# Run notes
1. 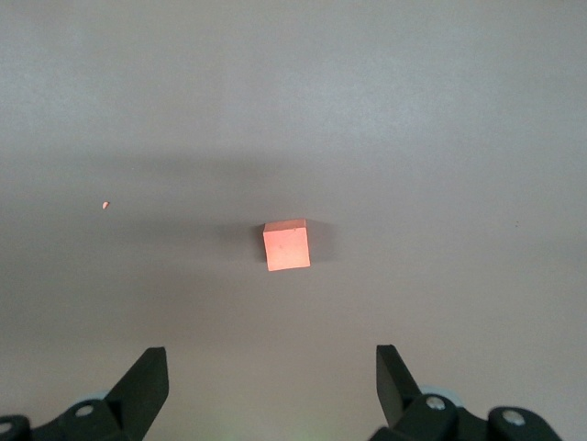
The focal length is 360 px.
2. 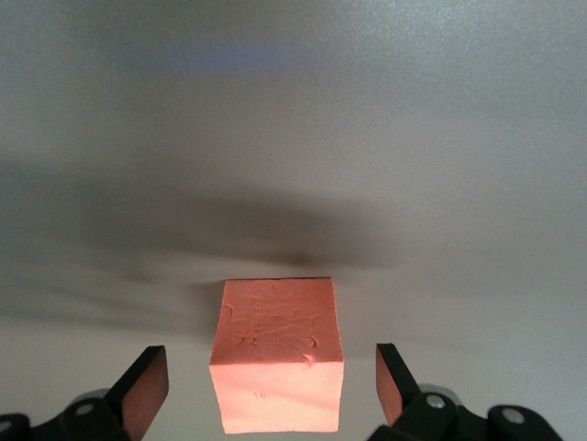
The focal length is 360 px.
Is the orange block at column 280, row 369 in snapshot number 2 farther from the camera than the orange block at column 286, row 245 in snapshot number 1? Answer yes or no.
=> no
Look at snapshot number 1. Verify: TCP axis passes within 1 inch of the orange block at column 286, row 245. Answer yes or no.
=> yes
